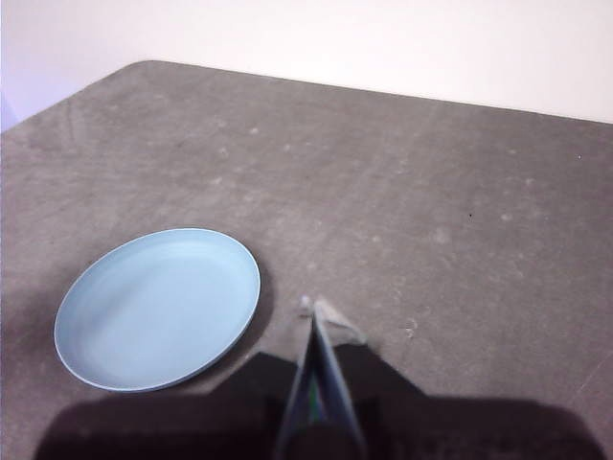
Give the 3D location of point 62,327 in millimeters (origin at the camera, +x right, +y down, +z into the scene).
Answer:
(-242, 95, 417)

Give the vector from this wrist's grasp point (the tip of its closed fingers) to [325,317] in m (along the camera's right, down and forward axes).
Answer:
(0.011, 0.064, 0.303)

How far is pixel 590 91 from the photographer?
0.65 metres

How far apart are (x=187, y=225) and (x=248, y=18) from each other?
19.20 inches

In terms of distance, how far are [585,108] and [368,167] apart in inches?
14.12

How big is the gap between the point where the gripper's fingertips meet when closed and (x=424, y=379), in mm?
283

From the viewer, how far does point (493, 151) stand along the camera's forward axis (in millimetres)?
628

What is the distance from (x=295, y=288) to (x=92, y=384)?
20.4 cm

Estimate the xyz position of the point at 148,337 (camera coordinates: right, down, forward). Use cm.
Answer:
(-16.0, 10.6, 42.2)

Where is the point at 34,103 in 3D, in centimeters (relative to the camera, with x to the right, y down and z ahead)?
(-80.2, -35.8, 124.1)

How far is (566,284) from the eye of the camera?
441mm

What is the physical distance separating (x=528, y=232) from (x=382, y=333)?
0.22m

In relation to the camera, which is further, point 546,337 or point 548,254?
point 548,254

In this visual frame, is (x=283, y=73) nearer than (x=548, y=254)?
No

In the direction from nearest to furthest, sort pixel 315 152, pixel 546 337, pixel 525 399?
1. pixel 525 399
2. pixel 546 337
3. pixel 315 152

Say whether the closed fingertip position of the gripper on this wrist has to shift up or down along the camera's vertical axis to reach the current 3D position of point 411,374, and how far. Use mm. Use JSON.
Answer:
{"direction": "down", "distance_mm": 103}

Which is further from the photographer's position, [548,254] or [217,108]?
[217,108]

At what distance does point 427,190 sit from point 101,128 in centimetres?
57.2

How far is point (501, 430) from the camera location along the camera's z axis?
0.05 m

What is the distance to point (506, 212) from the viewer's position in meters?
0.53

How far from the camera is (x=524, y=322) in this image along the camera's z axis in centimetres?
41.2

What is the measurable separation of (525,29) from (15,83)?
4.298 feet

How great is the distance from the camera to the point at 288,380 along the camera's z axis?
0.08 metres

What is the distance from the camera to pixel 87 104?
844mm

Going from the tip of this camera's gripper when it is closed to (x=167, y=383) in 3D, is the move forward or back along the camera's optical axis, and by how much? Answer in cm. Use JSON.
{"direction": "forward", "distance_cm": 23.3}

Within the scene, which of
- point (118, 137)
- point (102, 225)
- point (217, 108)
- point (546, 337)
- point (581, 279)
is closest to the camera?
point (546, 337)

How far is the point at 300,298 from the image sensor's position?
1.491 feet
